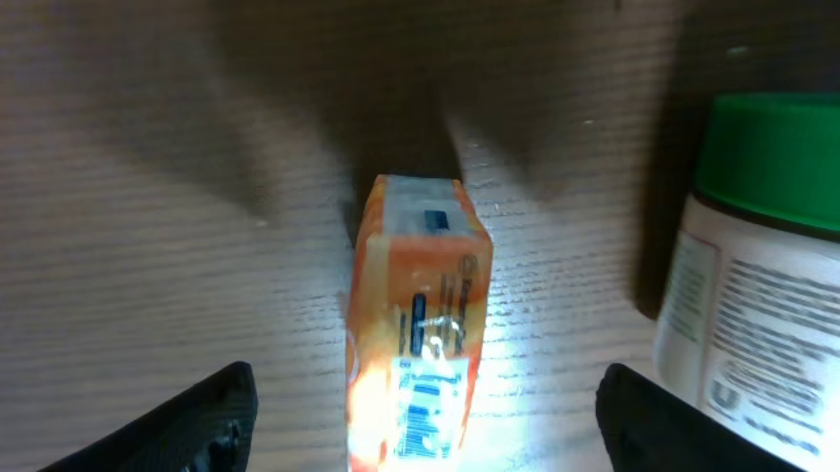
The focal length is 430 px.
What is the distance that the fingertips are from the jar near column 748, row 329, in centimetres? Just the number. 7.5
